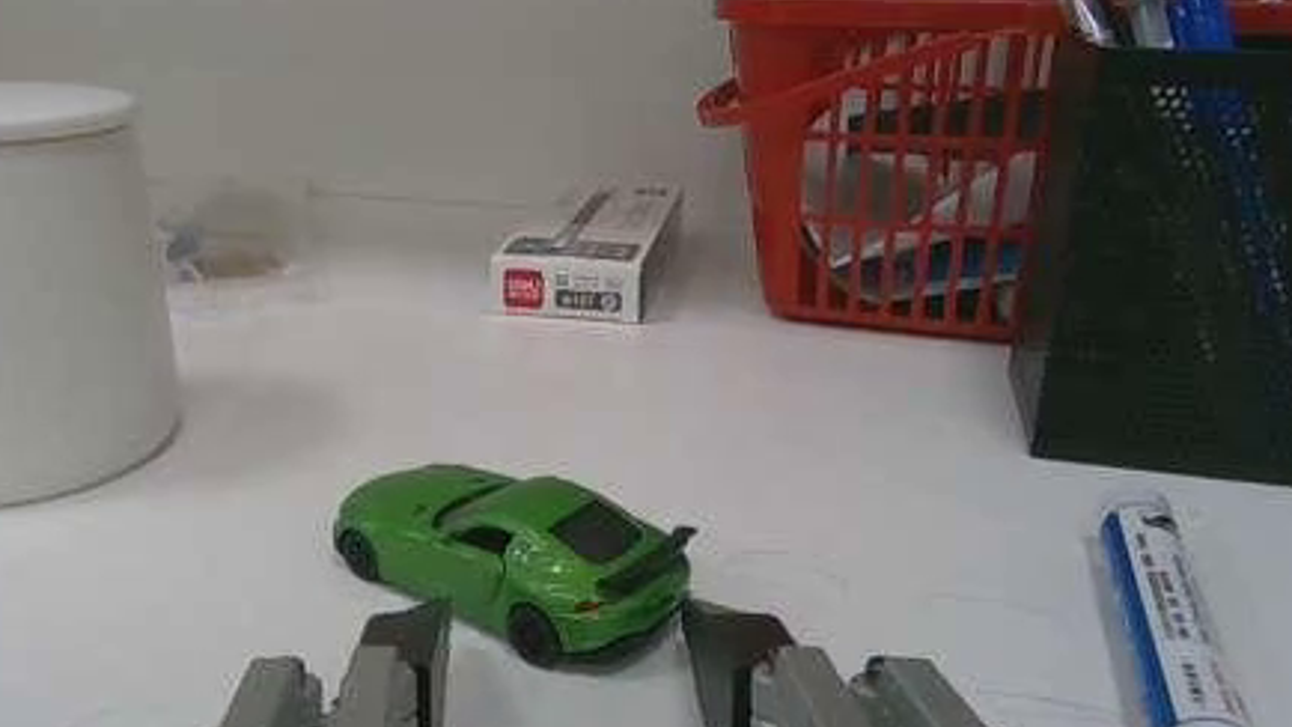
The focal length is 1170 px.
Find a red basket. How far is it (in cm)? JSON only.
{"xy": [915, 144], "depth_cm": 38.4}
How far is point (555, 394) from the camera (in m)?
0.366
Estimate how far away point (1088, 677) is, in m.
0.224
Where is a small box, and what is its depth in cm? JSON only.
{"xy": [587, 254], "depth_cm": 43.7}
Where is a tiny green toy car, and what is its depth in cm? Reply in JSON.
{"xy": [519, 561], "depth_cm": 22.8}
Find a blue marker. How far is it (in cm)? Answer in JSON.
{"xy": [1198, 722], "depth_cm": 18.6}
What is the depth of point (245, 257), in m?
0.466
